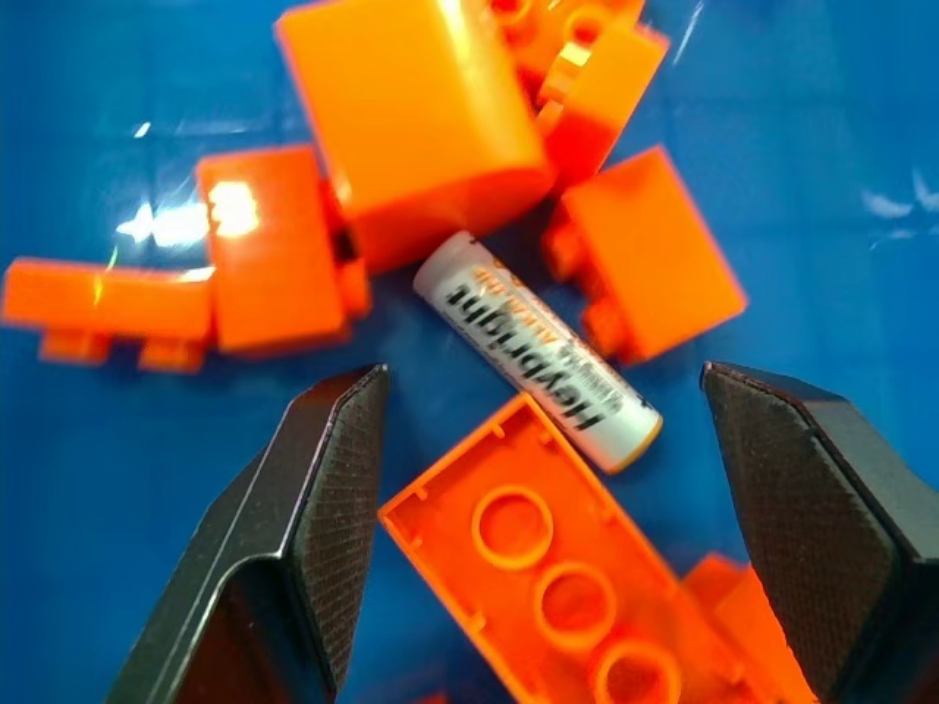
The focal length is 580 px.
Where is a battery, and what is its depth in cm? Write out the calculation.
Location: (536, 348)
Opposite edges: (434, 253), (641, 453)
Apparent span = sqrt((641 - 434)^2 + (453 - 253)^2) = 288 px
True span ≈ 5.5 cm
Distance = focal length * true span / apparent span = 580 * 5.5 / 288 = 11.1 cm
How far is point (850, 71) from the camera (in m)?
0.14
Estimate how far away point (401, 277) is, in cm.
12.1
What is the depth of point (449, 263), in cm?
11.0
